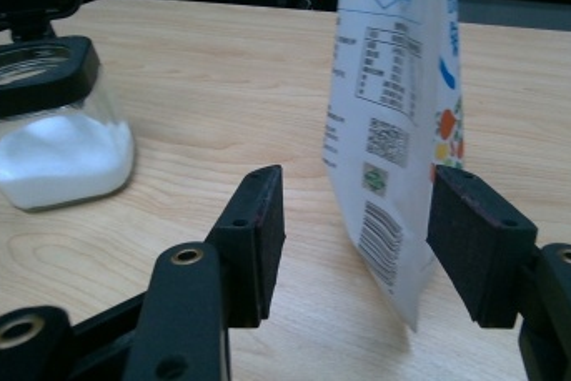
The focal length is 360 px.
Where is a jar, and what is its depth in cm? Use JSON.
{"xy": [54, 143], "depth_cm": 21.7}
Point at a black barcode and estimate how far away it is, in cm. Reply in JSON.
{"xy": [380, 235], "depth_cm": 15.4}
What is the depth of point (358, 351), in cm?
15.3
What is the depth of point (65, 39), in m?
0.225
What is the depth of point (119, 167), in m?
0.231
